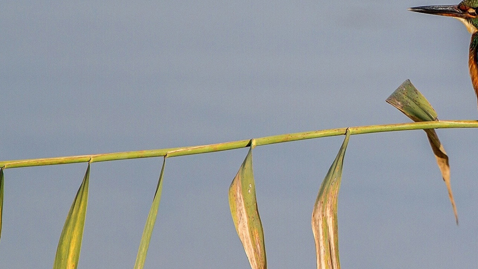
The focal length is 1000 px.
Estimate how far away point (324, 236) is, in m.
0.581
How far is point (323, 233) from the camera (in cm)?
58.2
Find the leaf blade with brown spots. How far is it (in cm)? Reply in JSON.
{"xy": [425, 114], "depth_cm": 70.5}
